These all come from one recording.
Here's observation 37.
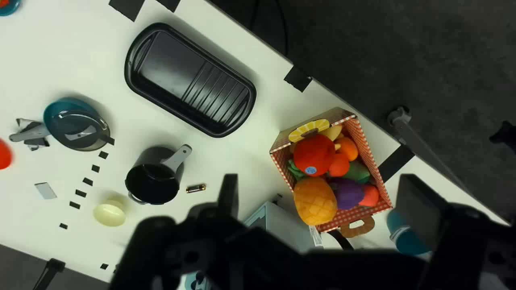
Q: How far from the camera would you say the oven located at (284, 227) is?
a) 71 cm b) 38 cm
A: a
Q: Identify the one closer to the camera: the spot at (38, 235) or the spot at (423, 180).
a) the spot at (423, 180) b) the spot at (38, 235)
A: a
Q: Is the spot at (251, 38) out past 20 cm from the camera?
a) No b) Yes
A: b
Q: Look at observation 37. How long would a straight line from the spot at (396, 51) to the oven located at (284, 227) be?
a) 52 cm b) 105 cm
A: b
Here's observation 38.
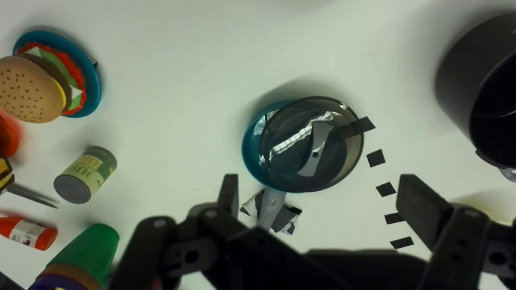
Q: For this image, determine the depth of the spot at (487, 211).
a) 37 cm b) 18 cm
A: a
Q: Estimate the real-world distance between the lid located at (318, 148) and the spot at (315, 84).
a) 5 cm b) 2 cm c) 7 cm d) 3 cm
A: c
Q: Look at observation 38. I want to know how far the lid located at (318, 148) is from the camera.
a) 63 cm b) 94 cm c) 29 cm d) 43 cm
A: c
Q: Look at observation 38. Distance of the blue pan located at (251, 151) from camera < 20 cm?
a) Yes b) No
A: b
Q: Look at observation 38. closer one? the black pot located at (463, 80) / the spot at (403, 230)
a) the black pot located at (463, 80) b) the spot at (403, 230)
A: a
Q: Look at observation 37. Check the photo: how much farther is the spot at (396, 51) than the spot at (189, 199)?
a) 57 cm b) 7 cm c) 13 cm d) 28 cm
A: a
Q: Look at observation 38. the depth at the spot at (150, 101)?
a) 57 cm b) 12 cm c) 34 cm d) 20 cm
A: c
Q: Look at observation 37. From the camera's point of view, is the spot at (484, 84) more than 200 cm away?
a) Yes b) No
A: b
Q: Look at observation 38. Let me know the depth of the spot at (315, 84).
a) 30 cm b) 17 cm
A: a
